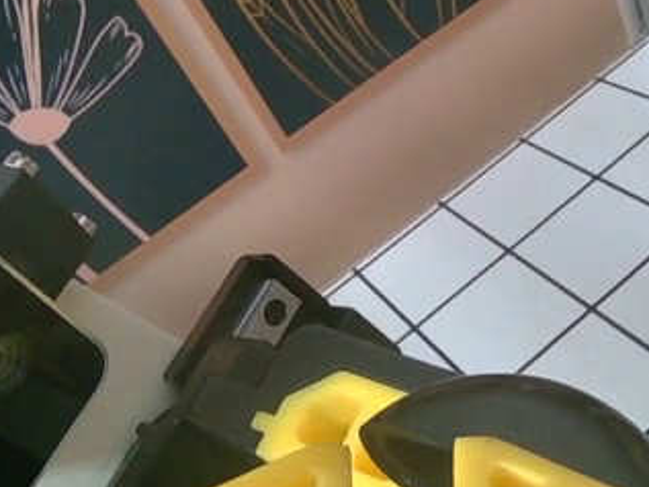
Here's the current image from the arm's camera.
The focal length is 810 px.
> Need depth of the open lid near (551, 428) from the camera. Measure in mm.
100mm.
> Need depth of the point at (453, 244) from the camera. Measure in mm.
693mm.
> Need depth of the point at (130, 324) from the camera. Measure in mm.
174mm.
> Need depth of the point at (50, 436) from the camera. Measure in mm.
138mm.
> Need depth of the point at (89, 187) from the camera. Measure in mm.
668mm.
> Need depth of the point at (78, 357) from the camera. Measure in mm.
140mm.
